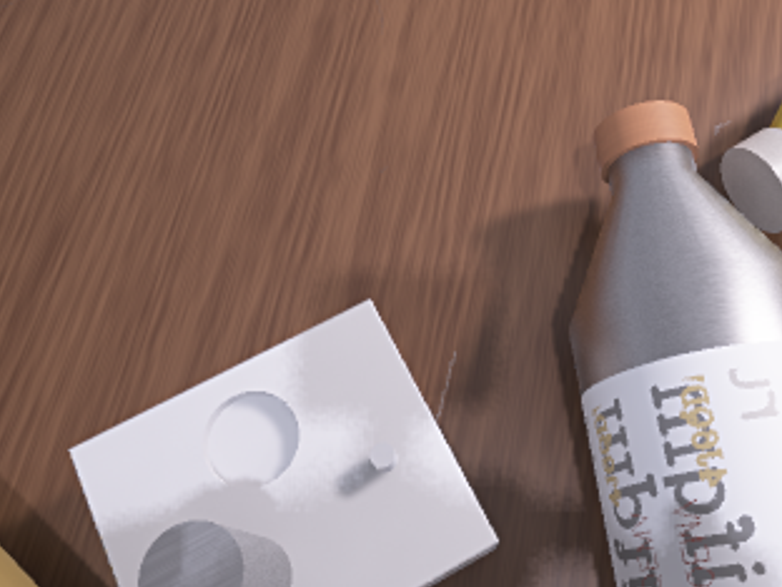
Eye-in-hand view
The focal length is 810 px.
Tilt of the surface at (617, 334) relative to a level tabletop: 51°
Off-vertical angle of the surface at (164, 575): 90°
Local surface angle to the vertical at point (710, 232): 62°
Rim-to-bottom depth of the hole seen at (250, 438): 5 millimetres
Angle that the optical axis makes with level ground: 69°
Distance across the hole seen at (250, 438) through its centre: 26 millimetres
